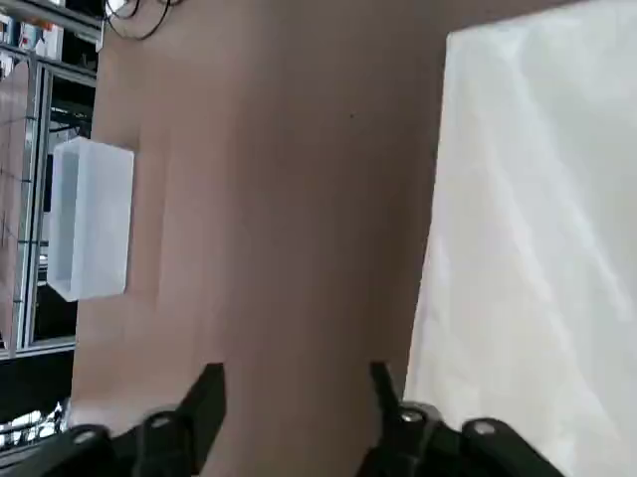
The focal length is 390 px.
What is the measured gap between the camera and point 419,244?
31.5 centimetres

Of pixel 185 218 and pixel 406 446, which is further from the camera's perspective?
pixel 185 218

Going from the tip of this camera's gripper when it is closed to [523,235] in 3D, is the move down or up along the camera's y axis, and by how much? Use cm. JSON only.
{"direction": "up", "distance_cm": 5.8}

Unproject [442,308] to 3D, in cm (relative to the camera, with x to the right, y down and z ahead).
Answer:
(9.5, 5.3, 29.8)

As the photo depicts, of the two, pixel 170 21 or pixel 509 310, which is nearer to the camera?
pixel 509 310

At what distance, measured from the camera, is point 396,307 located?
0.328 m

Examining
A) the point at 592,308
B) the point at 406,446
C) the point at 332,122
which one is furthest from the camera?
the point at 332,122

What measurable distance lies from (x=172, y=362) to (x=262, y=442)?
0.241 meters

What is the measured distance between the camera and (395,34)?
340 mm

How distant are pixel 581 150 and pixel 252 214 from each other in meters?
0.347

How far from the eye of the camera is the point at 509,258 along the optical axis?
26.4 cm

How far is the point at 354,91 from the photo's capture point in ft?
1.216

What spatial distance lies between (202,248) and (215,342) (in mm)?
136

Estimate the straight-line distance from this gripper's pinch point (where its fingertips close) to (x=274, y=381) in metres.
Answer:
0.304

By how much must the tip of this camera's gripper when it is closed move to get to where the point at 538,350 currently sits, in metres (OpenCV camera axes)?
(0.151, 0.017, 0.094)

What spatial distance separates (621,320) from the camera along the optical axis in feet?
0.721

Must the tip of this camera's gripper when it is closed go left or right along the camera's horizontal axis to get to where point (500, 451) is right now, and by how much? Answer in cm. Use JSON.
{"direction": "right", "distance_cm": 5.1}

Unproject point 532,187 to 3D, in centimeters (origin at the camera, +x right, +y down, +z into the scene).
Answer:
(14.2, -3.5, 25.5)

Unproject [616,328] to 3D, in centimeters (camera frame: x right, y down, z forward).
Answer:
(17.2, 5.1, 22.1)

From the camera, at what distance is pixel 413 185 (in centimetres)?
32.2

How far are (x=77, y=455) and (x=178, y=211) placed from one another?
0.565 m

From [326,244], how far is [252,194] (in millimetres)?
145

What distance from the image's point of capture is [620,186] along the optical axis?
0.728 ft

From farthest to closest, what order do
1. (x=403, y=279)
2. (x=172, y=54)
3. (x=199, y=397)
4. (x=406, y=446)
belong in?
(x=172, y=54) > (x=403, y=279) > (x=199, y=397) > (x=406, y=446)

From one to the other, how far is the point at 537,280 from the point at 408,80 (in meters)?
0.193

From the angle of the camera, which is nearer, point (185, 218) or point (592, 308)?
point (592, 308)

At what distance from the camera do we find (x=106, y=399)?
82.3 cm
